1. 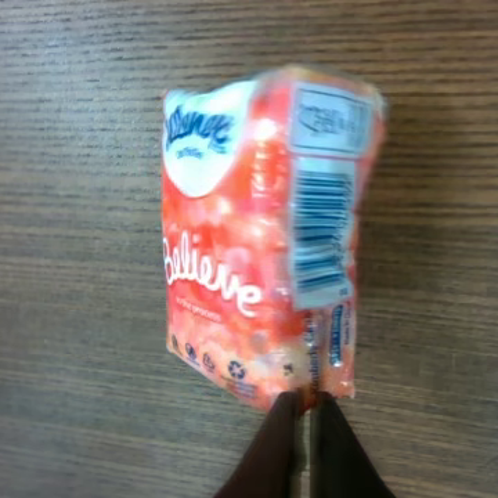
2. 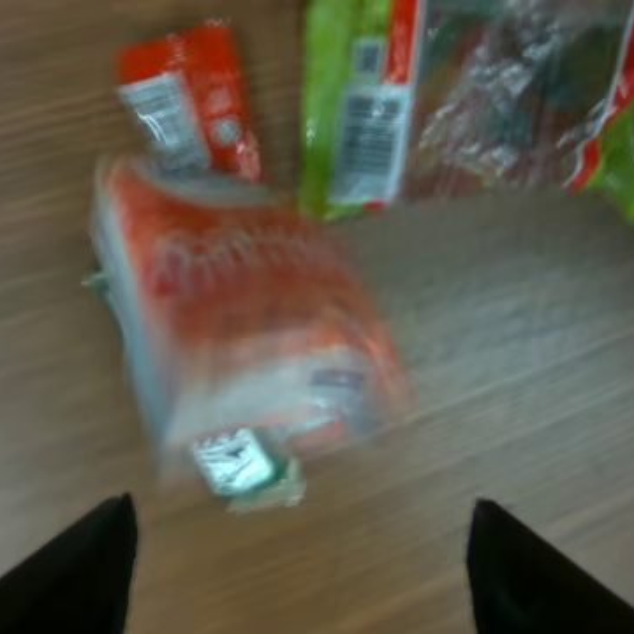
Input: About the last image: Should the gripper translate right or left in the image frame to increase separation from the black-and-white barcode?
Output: right
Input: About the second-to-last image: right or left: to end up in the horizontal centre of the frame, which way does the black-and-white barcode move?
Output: left
